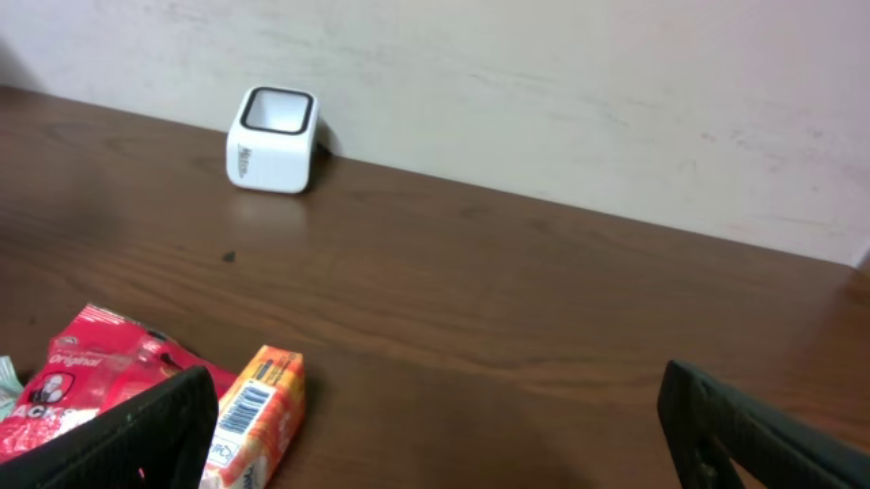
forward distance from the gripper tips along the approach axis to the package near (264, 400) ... 0.09 m
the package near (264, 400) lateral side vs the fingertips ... left
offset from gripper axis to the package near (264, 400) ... 0.08 m left, then 0.09 m down
